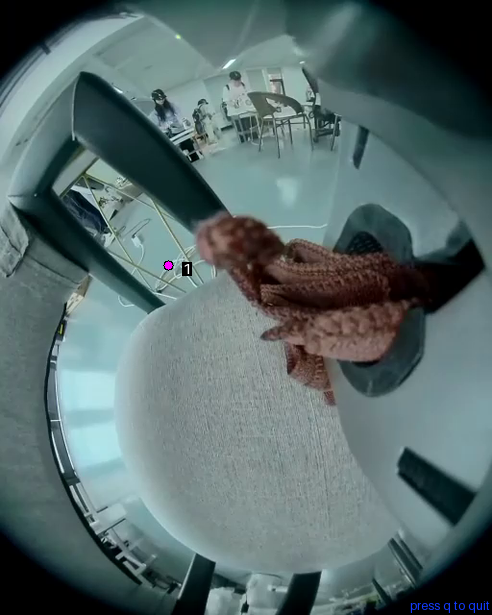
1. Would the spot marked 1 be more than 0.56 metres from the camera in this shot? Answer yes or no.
Yes
